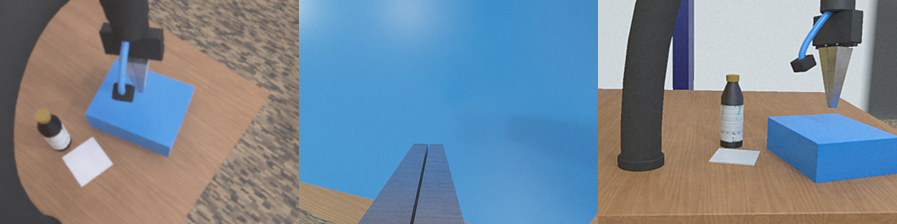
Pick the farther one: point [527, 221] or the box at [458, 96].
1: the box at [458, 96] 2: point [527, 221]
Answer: 2: point [527, 221]
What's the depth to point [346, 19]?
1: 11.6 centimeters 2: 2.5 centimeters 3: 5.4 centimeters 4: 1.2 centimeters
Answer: 1: 11.6 centimeters
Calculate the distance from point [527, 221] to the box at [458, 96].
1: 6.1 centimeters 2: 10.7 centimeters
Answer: 2: 10.7 centimeters
